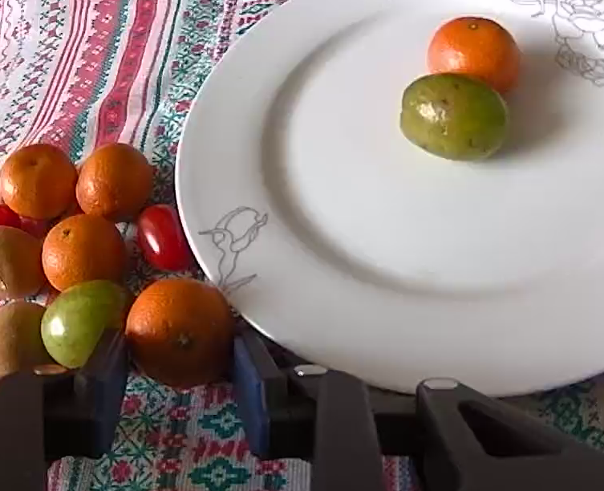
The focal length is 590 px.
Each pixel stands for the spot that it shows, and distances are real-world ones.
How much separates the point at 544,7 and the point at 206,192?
0.519 feet

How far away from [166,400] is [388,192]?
0.095 meters

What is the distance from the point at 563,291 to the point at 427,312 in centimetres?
3.9

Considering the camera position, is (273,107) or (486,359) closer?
(486,359)

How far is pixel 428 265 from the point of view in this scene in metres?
0.172

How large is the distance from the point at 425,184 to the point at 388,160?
0.056 feet

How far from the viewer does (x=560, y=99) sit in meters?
0.196

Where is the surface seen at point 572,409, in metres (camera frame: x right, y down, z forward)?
(0.072, 0.043, 0.141)

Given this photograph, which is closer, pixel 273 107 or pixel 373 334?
pixel 373 334

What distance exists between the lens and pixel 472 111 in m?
0.174

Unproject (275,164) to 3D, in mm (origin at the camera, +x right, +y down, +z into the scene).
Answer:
(-9, -28, 209)

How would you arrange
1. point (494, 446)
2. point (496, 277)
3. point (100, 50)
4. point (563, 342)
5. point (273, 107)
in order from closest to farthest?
point (494, 446) → point (563, 342) → point (496, 277) → point (273, 107) → point (100, 50)

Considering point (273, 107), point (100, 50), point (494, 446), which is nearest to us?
point (494, 446)

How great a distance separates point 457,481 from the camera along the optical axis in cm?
7.0

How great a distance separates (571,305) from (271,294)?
3.31 inches

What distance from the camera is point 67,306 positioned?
0.170 metres

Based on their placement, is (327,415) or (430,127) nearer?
(327,415)

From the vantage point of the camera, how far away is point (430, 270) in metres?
0.171

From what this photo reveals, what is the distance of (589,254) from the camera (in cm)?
15.9

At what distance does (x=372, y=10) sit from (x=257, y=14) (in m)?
0.058

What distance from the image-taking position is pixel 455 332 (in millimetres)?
152

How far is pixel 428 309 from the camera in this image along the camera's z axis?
0.526 feet

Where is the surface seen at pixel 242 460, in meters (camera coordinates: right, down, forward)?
(-0.014, 0.058, 0.154)
